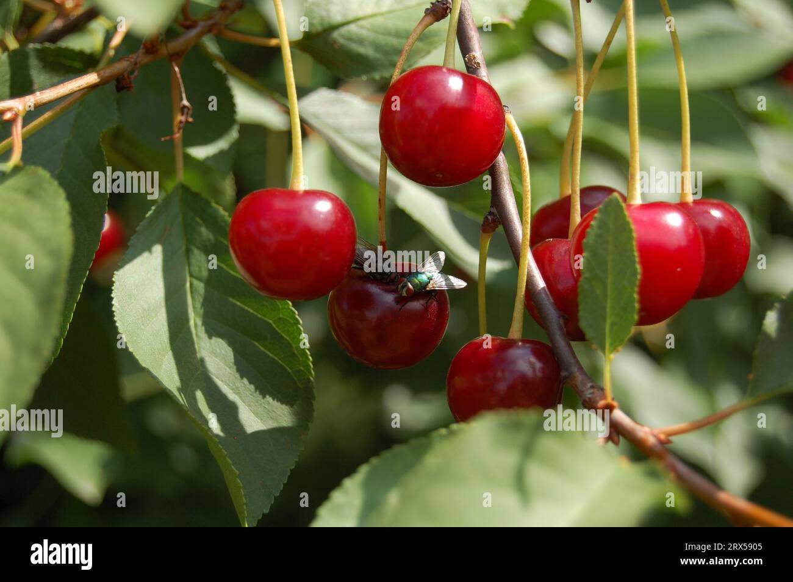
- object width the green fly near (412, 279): 9mm
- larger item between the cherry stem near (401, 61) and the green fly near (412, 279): the cherry stem
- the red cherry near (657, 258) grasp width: 21mm
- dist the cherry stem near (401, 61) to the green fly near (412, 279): 37mm
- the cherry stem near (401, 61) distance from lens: 187mm
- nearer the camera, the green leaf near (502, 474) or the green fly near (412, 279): the green leaf
